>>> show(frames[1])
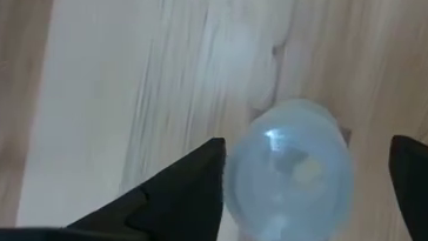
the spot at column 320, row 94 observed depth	143 mm.
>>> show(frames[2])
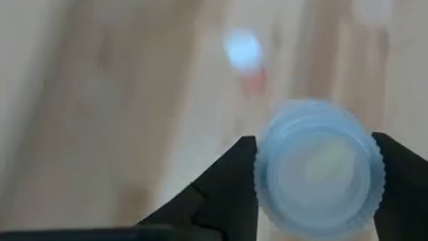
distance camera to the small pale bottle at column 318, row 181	86 mm.
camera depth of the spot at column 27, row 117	366 mm.
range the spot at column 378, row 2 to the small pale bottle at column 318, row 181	301 mm.
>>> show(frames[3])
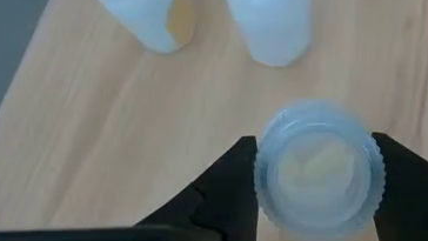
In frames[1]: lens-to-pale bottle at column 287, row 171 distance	88 mm.
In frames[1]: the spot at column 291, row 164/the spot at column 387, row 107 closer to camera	The spot at column 291, row 164.
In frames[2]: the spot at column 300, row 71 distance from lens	329 mm.
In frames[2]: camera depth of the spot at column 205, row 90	341 mm.
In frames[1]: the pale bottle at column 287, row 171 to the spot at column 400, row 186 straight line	32 mm.
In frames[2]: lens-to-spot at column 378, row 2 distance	328 mm.
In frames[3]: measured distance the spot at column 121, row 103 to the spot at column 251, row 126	67 mm.
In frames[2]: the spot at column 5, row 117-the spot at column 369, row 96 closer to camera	The spot at column 369, row 96.
